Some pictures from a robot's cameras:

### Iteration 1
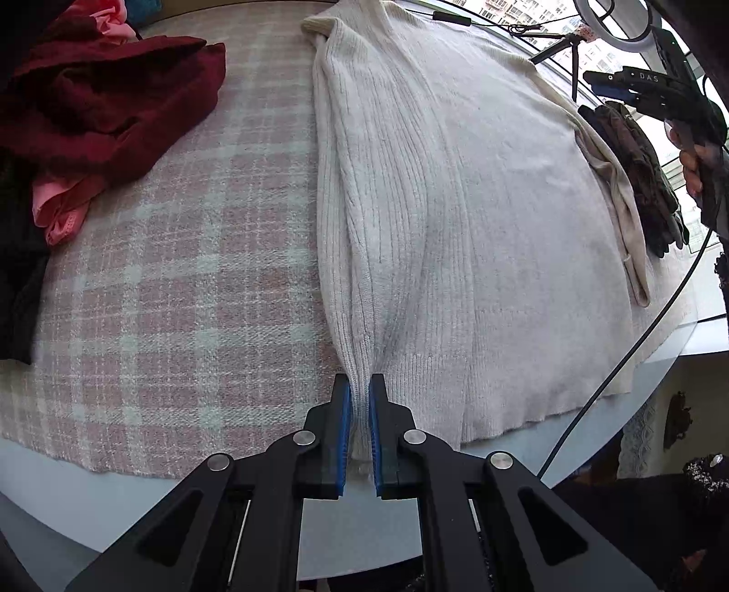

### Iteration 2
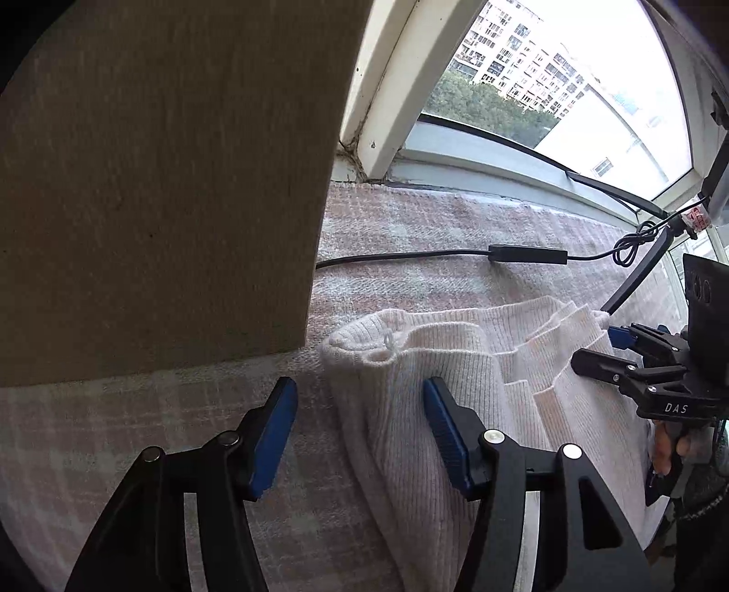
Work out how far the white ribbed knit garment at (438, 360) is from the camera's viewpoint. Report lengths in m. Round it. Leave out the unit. 0.11
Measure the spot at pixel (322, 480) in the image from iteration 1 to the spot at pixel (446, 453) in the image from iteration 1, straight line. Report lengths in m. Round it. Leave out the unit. 0.04
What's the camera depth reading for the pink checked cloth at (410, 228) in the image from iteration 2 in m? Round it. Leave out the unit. 0.15
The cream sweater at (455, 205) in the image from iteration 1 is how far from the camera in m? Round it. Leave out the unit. 0.18
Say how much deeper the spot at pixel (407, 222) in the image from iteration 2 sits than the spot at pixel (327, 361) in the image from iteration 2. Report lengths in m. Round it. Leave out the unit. 0.04
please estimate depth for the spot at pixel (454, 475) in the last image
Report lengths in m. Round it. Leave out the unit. 0.07
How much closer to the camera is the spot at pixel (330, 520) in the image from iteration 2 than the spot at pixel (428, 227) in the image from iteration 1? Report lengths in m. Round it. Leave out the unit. 0.07
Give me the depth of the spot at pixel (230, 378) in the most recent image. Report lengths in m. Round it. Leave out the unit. 0.10
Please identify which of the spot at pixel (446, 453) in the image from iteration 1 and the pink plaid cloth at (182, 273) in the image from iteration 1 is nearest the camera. spot at pixel (446, 453) in the image from iteration 1
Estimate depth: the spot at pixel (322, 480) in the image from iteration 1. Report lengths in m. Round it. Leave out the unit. 0.07
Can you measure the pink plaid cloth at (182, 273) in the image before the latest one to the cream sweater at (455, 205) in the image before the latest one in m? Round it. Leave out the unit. 0.20
